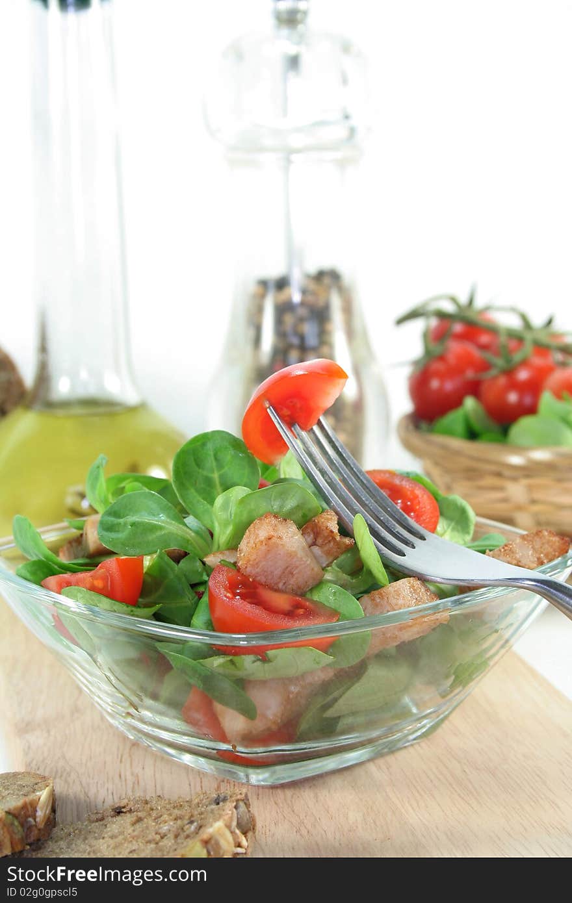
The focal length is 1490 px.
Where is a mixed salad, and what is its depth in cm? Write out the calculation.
Pixel: (266, 581)
Opposite edges: (18, 518), (479, 645)
Span in the image = sqrt((479 - 18)^2 + (645 - 518)^2) = 478 px
True span: about 13.8 cm
Depth = focal length * true span / span in the image = 1490 * 13.8 / 478 = 43.0 cm
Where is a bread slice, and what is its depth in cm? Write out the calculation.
Pixel: (156, 828)
Opposite edges: (23, 853), (252, 819)
Span in the image = sqrt((252 - 23)^2 + (853 - 819)^2) = 232 px
True span: about 6.4 cm
Depth = focal length * true span / span in the image = 1490 * 6.4 / 232 = 41.1 cm
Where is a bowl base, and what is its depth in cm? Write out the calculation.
Pixel: (286, 768)
Opposite edges: (129, 738), (449, 714)
Span in the image = sqrt((449 - 129)^2 + (738 - 714)^2) = 321 px
True span: about 9.6 cm
Depth = focal length * true span / span in the image = 1490 * 9.6 / 321 = 44.6 cm
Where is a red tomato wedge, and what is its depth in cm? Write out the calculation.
Pixel: (261, 611)
Opposite edges: (208, 596), (333, 638)
Span in the image = sqrt((333 - 208)^2 + (638 - 596)^2) = 132 px
True span: about 3.6 cm
Depth = focal length * true span / span in the image = 1490 * 3.6 / 132 = 40.6 cm
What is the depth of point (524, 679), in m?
0.52
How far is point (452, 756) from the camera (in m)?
0.46
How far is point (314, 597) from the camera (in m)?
0.42
